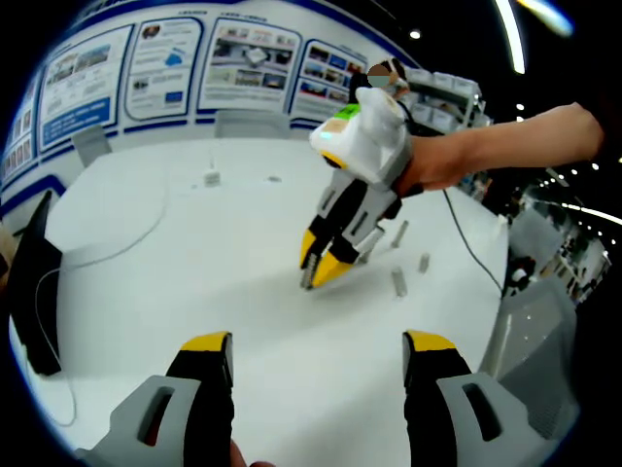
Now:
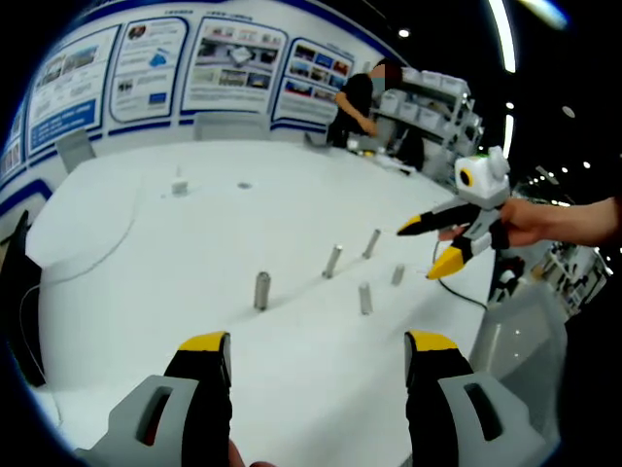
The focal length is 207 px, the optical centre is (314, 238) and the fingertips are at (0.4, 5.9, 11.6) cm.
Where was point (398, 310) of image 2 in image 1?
[427, 294]
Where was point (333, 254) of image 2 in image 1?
[366, 242]
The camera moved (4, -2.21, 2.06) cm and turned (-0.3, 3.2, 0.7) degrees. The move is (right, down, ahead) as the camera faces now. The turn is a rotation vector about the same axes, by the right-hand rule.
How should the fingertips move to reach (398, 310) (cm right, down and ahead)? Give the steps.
Match in image 1: (427, 294)
Lens distortion: large, but it has little effect on this depth
Corrected for the turn = (427, 294) rotated by (0.3, -3.2, -0.7) degrees = (413, 290)
Parallax in y = 290 - 310 = -20 px
Pixels from centre = 290 - 238 = 52 px
Depth = (focal length * move down - pixels from centre * move ahead) / parallax = (207 * (-2.21) - 52 * 2.06) / (-20) = (-457.47 - 107.12) / (-20) = -564.59 / (-20) = 28.2 cm
Right of the camera ~ 12.8 cm
Down from the camera ~ 11.0 cm
Offset = (right, down, depth) - fingertips = (12.8, 11.0, 28.2) - (0.4, 5.9, 11.6) = (12.4, 5.1, 16.6) cm
Between the fingers? no
